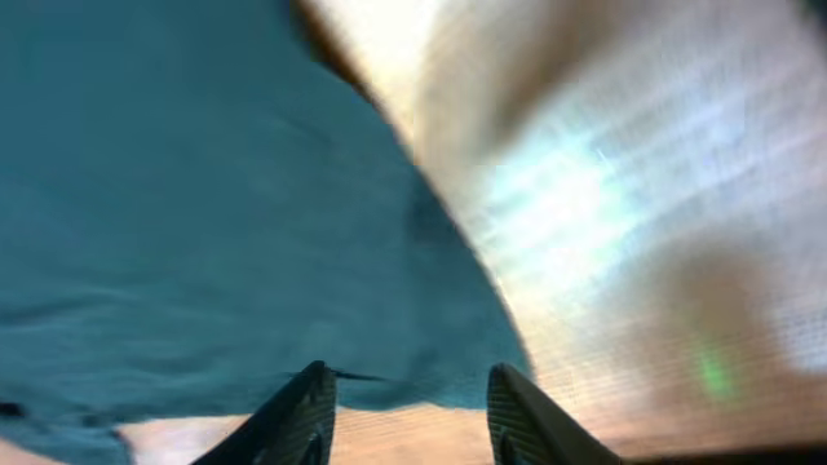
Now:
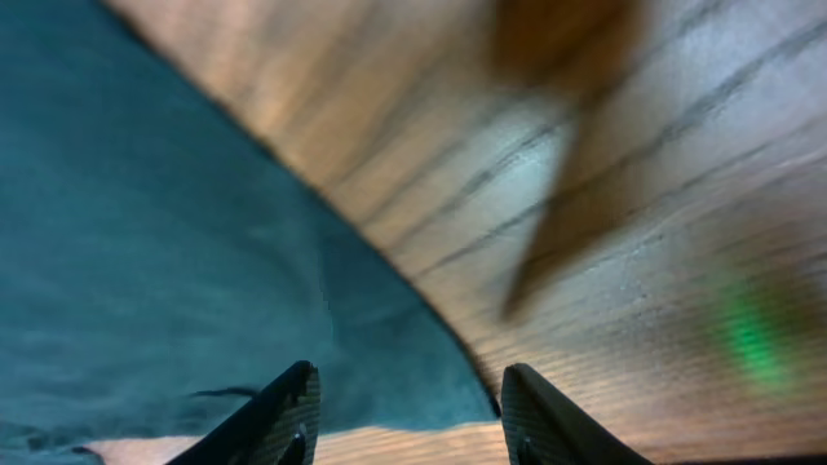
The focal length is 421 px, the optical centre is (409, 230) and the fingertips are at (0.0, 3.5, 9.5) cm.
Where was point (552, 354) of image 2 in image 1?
[576, 351]
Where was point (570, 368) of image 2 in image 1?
[586, 364]
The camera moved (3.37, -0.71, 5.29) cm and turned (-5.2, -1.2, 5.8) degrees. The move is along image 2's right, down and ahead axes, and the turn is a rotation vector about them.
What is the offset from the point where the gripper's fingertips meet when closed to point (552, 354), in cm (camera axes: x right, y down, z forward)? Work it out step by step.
Same point in image 1: (576, 351)
Lens distortion: small
Corrected for the turn = (576, 351) rotated by (5.2, 1.2, -5.8) degrees = (592, 294)
Parallax in y = 294 − 354 = -60 px
Pixels from centre = 294 − 230 = 64 px
Depth = (focal length × move down − pixels from centre × move ahead) / parallax = (421 × (-0.71) − 64 × 5.29) / (-60) = (-298.91 − 338.56) / (-60) = -637.47 / (-60) = 10.6 cm
Right of the camera = (x − centre x) × depth / focal length = (552 − 409) × 10.6 / 421 = 3.6 cm
Down from the camera = (y − centre y) × depth / focal length = (354 − 230) × 10.6 / 421 = 3.1 cm
From the fingertips = (right, down, depth) − fingertips = (3.6, 3.1, 10.6) − (0.0, 3.5, 9.5) = (3.6, -0.4, 1.1) cm
Between the fingers? maybe
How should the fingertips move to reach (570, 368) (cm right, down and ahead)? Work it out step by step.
Same point in image 1: (586, 364)
Lens distortion: small
Corrected for the turn = (586, 364) rotated by (5.2, 1.2, -5.8) degrees = (603, 306)
Parallax in y = 306 − 368 = -62 px
Pixels from centre = 306 − 230 = 76 px
Depth = (focal length × move down − pixels from centre × move ahead) / parallax = (421 × (-0.71) − 76 × 5.29) / (-62) = (-298.91 − 402.04) / (-62) = -700.95 / (-62) = 11.3 cm
Right of the camera = (x − centre x) × depth / focal length = (570 − 409) × 11.3 / 421 = 4.3 cm
Down from the camera = (y − centre y) × depth / focal length = (368 − 230) × 11.3 / 421 = 3.7 cm
From the fingertips = (right, down, depth) − fingertips = (4.3, 3.7, 11.3) − (0.0, 3.5, 9.5) = (4.3, 0.2, 1.8) cm
Between the fingers? no
